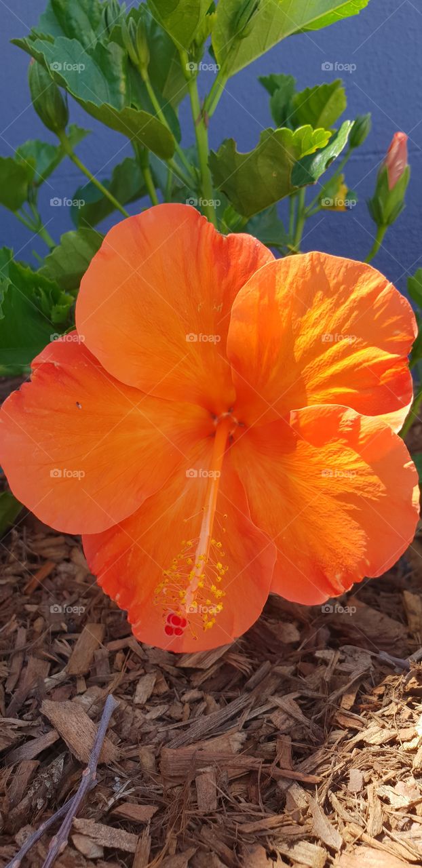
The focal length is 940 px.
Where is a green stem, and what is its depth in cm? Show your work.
Location: (200, 141)
Edges: (186, 52), (216, 226)
Apparent size = √((216 − 186)² + (226 − 52)²) = 177 px
True size ≈ 7.3 cm
Distance = focal length × true size / apparent size = 940 × 7.3 / 177 = 38.8 cm
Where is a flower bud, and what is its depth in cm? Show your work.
Location: (391, 183)
Edges: (382, 225), (402, 133)
Apparent size = √((402 − 382)² + (225 − 133)²) = 94 px
True size ≈ 4.2 cm
Distance = focal length × true size / apparent size = 940 × 4.2 / 94 = 42.0 cm
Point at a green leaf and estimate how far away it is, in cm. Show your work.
Location: (101, 87)
Edges: (33, 36), (174, 150)
Apparent size = √((174 − 33)² + (150 − 36)²) = 181 px
True size ≈ 7.2 cm
Distance = focal length × true size / apparent size = 940 × 7.2 / 181 = 37.4 cm
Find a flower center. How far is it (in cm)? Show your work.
Location: (199, 557)
Edges: (182, 634), (228, 411)
Apparent size = √((228 − 182)² + (634 − 411)²) = 228 px
True size ≈ 8.2 cm
Distance = focal length × true size / apparent size = 940 × 8.2 / 228 = 33.8 cm
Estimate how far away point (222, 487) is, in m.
0.347
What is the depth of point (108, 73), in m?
0.383
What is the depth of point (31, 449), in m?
0.336
